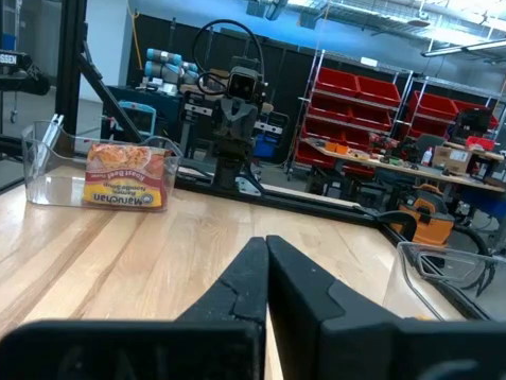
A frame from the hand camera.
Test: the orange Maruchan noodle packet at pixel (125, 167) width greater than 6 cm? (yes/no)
yes
